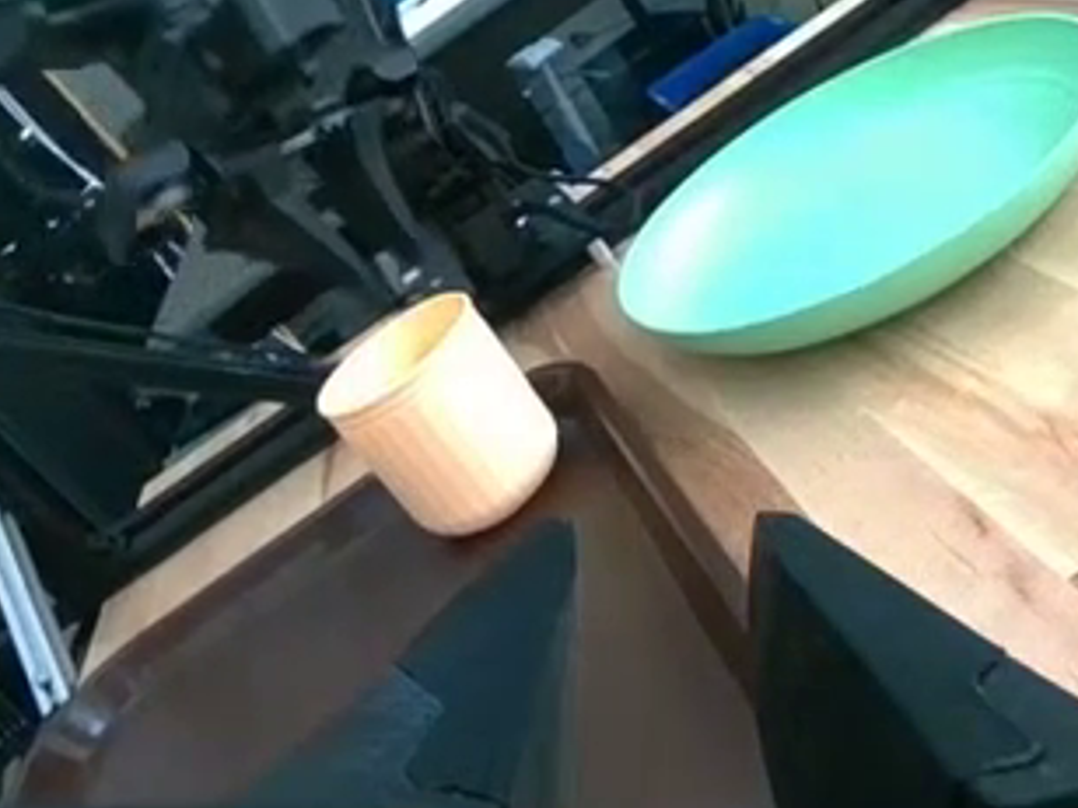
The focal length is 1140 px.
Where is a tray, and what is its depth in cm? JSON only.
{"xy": [222, 690], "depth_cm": 56.7}
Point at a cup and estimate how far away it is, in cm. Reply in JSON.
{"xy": [432, 404], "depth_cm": 50.1}
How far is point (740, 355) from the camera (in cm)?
49.5
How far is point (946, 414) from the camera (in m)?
0.417
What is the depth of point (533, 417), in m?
0.539
